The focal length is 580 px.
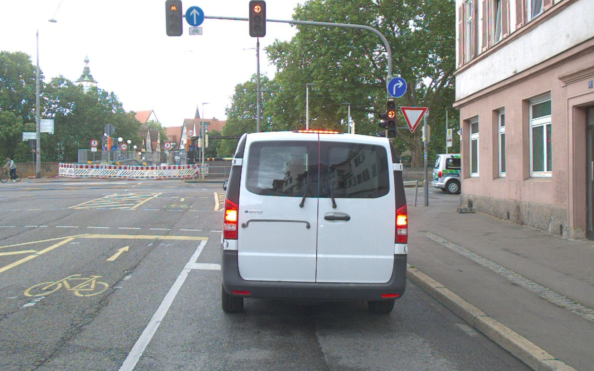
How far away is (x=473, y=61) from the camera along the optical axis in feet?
58.1

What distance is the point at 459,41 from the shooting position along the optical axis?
19.5 meters

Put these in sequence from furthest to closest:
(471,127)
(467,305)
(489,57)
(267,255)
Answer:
1. (471,127)
2. (489,57)
3. (467,305)
4. (267,255)

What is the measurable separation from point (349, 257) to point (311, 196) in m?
0.65

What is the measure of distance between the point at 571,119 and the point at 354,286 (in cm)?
817

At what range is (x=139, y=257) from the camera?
9.45 meters

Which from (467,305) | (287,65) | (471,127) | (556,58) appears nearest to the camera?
(467,305)

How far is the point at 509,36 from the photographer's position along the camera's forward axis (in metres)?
14.7

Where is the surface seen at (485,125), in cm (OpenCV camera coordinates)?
(549, -166, 1694)

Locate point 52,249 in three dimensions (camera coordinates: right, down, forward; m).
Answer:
(-4.30, 1.07, 10.11)

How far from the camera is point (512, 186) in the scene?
15.0 metres

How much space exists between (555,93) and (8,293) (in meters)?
10.9

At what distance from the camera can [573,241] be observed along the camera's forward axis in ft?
37.0

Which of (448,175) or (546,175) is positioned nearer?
(546,175)

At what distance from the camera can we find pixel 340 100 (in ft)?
136

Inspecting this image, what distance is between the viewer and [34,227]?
12.9 m

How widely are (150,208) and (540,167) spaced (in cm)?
1130

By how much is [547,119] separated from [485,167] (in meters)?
3.85

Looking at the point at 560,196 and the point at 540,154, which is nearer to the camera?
the point at 560,196

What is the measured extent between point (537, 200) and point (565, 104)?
2.41m

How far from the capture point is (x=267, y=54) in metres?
45.4

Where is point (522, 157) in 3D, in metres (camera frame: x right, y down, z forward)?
(5.53, -0.67, 14.25)

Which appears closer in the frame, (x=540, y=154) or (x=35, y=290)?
(x=35, y=290)
